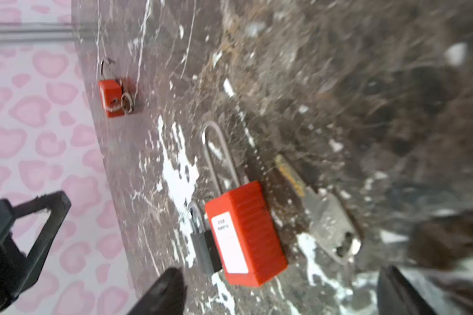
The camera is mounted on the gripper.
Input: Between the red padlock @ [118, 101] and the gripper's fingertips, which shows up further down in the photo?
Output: the gripper's fingertips
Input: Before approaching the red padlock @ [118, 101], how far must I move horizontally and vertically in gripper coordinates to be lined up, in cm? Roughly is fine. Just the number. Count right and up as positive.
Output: -20, -7
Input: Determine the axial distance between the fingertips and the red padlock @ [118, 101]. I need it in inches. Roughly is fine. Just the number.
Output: 12
